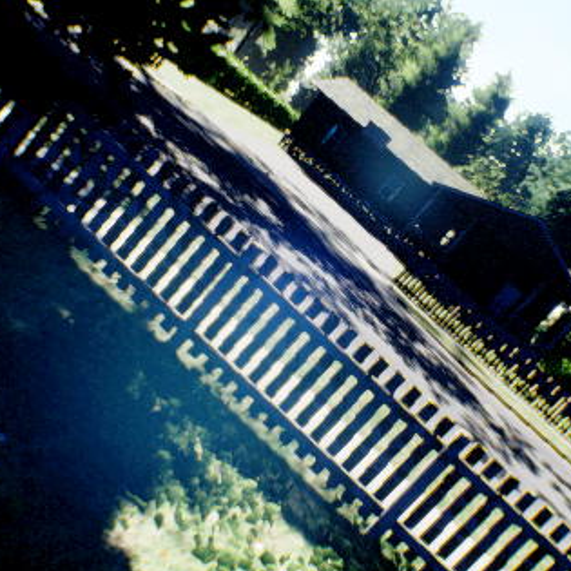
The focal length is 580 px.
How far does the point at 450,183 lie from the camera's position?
37.1 meters

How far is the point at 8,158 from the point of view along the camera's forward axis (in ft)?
19.3

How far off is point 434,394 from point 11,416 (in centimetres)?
935

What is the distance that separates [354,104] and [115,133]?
34020 mm

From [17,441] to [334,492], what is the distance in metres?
2.98

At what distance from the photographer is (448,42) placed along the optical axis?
217 ft

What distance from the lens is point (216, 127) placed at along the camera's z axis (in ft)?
71.6

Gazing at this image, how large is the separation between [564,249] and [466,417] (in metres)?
37.9

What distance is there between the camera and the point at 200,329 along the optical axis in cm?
624

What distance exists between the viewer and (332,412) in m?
5.43

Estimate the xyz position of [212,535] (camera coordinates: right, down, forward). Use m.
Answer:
(-0.44, 1.58, 3.97)

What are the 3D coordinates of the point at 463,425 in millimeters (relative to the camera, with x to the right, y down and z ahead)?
(3515, 2701, 11334)

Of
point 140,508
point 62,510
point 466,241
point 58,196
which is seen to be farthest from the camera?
point 466,241

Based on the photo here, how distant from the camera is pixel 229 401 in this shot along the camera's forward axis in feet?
18.1

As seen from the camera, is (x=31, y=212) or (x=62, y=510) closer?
(x=62, y=510)

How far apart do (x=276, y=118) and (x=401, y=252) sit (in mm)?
24640

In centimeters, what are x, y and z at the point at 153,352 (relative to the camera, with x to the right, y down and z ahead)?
(-114, 57, 539)

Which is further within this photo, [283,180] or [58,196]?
[283,180]

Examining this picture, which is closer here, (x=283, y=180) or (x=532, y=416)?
(x=532, y=416)

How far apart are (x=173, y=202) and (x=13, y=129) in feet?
5.66

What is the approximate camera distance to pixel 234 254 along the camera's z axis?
5442mm

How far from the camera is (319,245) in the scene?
1645cm

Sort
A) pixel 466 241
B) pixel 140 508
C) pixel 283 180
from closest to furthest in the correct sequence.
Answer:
pixel 140 508
pixel 283 180
pixel 466 241
